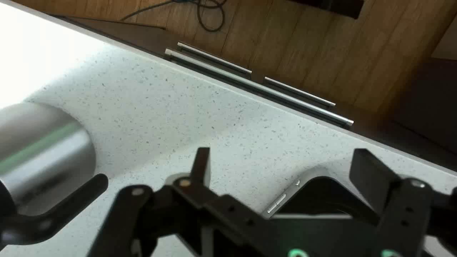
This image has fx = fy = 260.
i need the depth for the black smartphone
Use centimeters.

Around 37.4cm.

